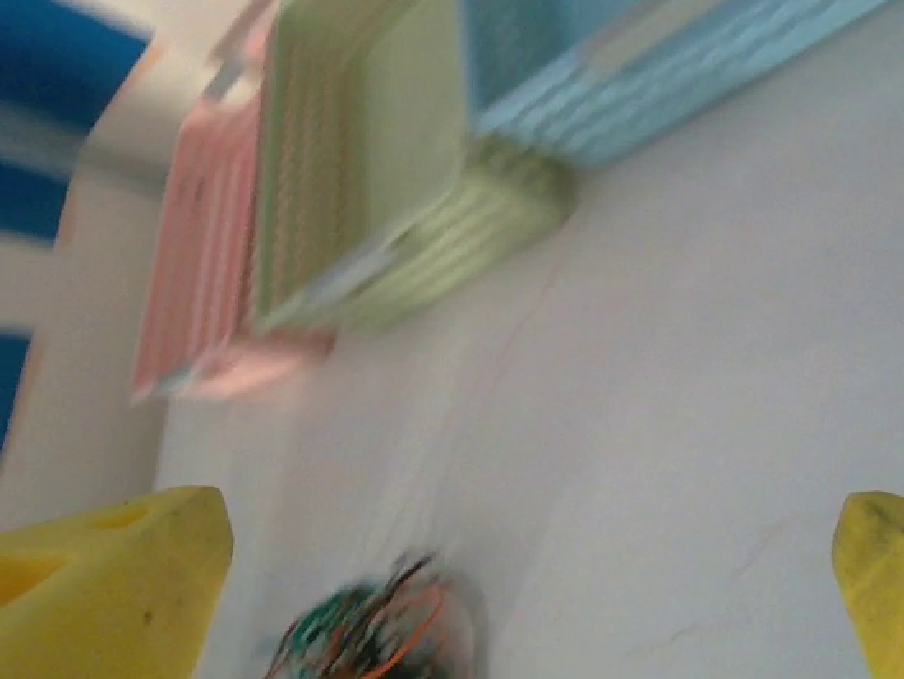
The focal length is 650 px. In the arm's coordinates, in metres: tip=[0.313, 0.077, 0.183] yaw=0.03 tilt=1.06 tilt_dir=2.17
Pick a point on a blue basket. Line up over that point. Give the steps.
Blue basket: pixel (654, 28)
Spot straight below the gripper: (894, 528)
Offset right in the image: about -0.027 m
Offset up in the image: about 0.169 m
Image right, in the arm's axes = (cos(yaw), sin(yaw)) = (cos(0.03), sin(0.03)) = (1.000, 0.030)
Image up, in the arm's axes = (-sin(yaw), cos(yaw)) = (-0.030, 1.000)
Move = offset right * image right + offset up * image up = -0.027 * (1.000, 0.030) + 0.169 * (-0.030, 1.000) = (-0.032, 0.168) m
Goal = tip + move = (0.313, 0.077) + (-0.032, 0.168) = (0.281, 0.245) m
Length of the move = sqrt((-0.032)^2 + 0.168^2) = 0.171 m
Already lined up (within 0.02 m)? 0.171 >= 0.02, so no
